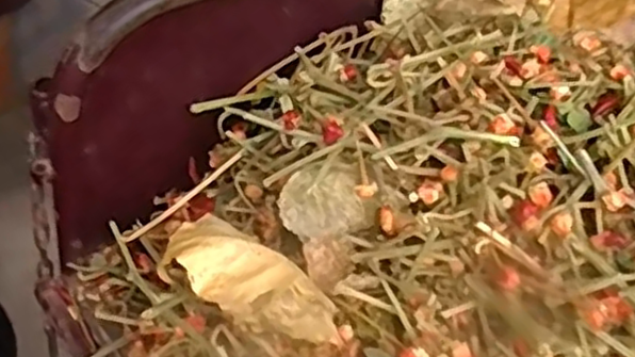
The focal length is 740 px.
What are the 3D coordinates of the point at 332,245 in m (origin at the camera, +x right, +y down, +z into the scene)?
(0.008, 0.040, 0.448)

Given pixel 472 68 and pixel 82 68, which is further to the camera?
pixel 472 68

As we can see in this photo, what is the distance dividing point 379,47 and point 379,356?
20.1 centimetres

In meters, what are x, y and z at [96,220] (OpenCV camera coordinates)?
(-0.146, 0.028, 0.478)

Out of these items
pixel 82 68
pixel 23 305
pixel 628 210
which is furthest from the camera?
pixel 23 305

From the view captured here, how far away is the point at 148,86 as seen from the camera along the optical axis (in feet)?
1.475

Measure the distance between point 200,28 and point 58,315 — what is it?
8.57 inches

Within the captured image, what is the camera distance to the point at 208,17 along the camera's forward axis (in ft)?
1.480

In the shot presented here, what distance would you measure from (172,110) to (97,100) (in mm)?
50

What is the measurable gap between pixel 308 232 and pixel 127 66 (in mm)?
146

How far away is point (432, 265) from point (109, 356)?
0.700ft

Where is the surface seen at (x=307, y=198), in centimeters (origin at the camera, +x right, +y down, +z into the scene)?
(-0.7, 1.2, 43.4)

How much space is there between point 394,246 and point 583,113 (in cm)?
15.0

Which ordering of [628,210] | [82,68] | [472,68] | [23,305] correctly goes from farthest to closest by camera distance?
[23,305], [472,68], [628,210], [82,68]

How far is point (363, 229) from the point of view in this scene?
44.8cm

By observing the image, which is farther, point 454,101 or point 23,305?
point 23,305

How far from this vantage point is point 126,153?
0.464 metres

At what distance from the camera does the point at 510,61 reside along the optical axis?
1.583 feet

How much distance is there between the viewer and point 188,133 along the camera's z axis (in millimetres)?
480

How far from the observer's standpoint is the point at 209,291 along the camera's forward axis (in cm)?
38.6

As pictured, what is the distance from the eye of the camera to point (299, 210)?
0.434m

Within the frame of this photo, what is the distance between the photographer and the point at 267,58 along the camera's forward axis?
19.57 inches

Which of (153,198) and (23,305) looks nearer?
(153,198)
